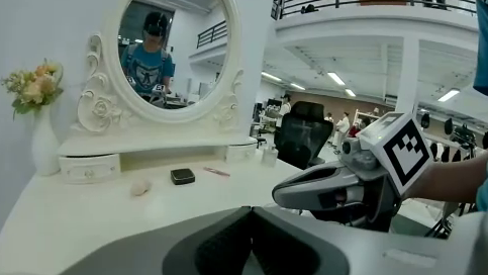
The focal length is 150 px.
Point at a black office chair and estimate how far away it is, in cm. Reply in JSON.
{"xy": [300, 133], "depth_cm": 141.5}
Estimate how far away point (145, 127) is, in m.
0.492
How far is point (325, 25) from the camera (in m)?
2.084
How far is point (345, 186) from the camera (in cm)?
14.4
